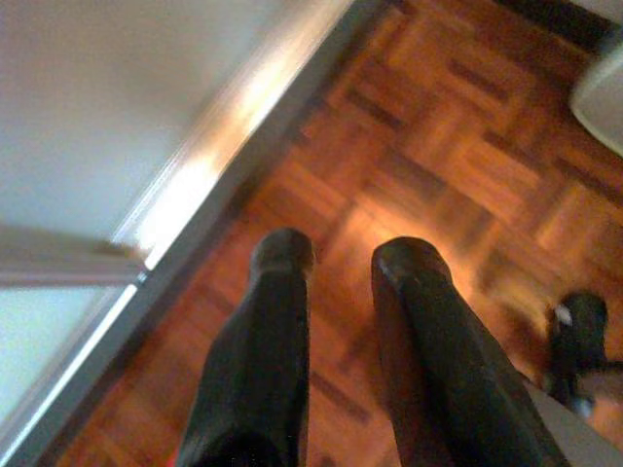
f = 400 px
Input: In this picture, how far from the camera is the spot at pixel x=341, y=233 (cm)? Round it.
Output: 65 centimetres
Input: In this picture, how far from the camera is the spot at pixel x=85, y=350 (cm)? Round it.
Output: 55 centimetres
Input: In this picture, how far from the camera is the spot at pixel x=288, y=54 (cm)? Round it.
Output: 57 centimetres
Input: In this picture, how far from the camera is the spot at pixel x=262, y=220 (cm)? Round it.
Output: 66 centimetres
